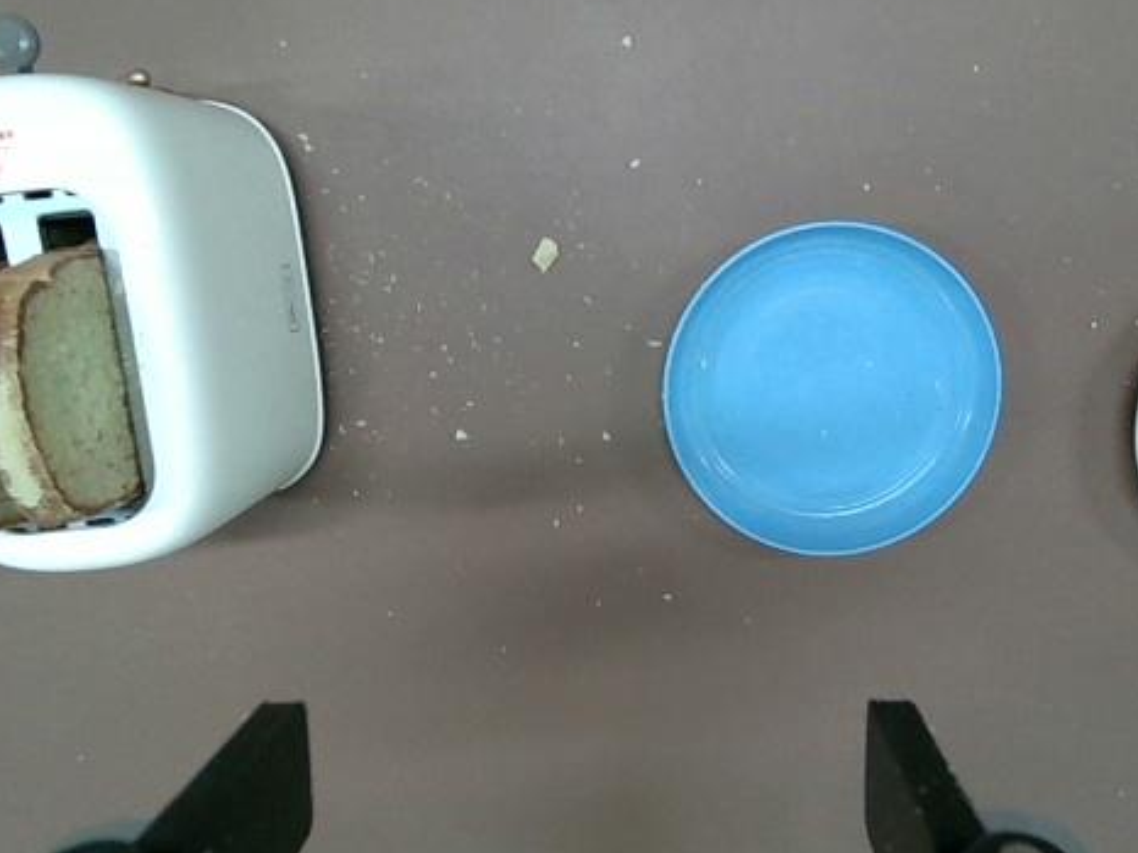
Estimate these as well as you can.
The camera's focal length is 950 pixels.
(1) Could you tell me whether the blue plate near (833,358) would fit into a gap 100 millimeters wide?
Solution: No.
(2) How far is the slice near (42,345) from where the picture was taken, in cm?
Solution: 36.4 centimeters.
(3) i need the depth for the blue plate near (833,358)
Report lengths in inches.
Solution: 22.5 inches.
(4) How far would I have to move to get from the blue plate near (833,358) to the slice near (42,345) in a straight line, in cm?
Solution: 40.3 centimeters.
